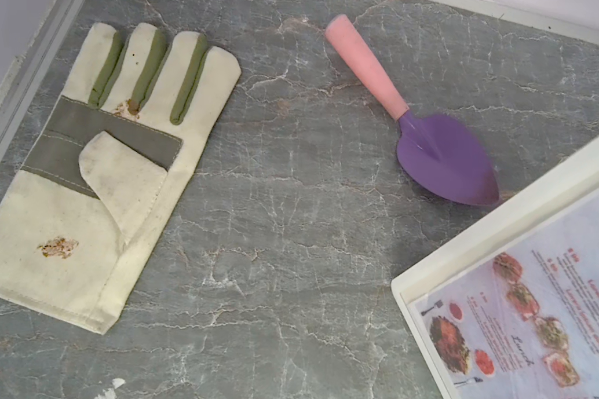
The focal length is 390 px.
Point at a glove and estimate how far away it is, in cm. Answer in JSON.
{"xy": [66, 244], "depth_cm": 32.0}
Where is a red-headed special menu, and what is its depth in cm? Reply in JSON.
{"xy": [587, 335], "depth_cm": 19.7}
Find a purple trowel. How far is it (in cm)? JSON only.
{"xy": [441, 154], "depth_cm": 35.8}
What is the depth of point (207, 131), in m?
0.351
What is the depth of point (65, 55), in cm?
37.1
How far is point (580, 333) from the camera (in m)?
0.199
